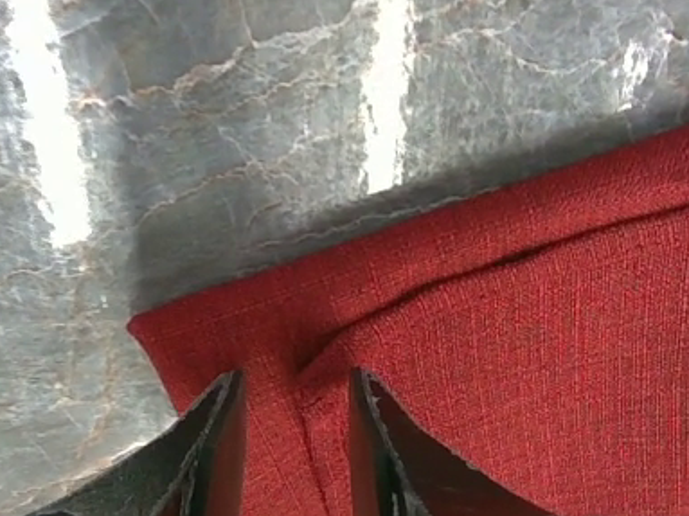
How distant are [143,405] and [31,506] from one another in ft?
0.15

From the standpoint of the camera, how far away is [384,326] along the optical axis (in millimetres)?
158

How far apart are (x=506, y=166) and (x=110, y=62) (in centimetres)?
8.5

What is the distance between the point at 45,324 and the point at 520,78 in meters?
0.11

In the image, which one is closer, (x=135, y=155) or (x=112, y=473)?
(x=112, y=473)

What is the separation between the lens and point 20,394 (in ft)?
0.52

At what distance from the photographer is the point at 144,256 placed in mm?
150

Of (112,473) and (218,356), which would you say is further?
(218,356)

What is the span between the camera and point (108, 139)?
135mm

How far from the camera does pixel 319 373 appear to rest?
159 mm

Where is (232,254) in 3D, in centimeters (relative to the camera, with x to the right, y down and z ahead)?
(-2.5, -0.1, 15.4)

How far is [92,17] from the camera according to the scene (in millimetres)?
124

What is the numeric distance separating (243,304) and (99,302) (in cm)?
3.3

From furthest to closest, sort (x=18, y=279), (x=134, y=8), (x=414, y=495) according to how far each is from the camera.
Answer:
(x=18, y=279)
(x=134, y=8)
(x=414, y=495)

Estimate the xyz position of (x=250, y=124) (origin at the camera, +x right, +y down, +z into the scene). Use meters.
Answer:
(-0.019, -0.026, 0.141)

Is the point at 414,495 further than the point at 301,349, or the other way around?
the point at 301,349

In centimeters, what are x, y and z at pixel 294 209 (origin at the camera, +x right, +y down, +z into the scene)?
(-1.1, -1.0, 15.2)

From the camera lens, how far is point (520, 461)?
0.20 m

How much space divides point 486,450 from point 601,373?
0.04 meters

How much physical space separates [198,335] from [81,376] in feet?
0.11

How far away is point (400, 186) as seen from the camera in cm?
15.5

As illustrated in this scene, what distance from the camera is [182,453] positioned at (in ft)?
0.31

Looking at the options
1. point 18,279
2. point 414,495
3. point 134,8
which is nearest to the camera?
point 414,495
